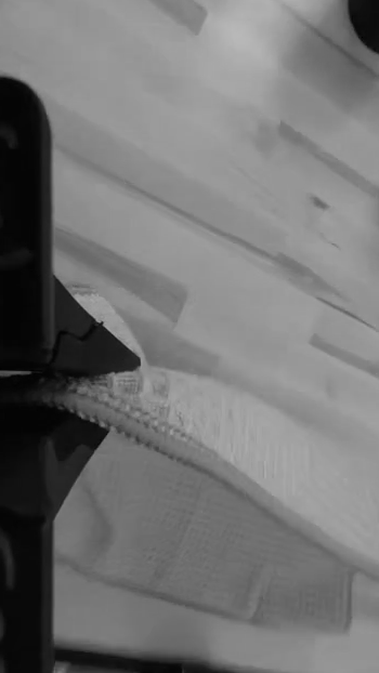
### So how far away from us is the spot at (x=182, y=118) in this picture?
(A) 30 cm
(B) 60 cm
A

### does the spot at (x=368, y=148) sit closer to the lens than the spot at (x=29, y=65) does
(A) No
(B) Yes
A

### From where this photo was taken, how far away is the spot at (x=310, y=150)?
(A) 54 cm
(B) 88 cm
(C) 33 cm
C

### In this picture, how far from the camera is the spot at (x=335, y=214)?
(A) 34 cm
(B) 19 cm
A

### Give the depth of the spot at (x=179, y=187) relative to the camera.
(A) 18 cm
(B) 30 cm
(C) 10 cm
B

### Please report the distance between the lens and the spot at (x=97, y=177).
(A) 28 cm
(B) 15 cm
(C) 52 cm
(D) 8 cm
A

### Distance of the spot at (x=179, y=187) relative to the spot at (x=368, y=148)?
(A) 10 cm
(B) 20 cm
B

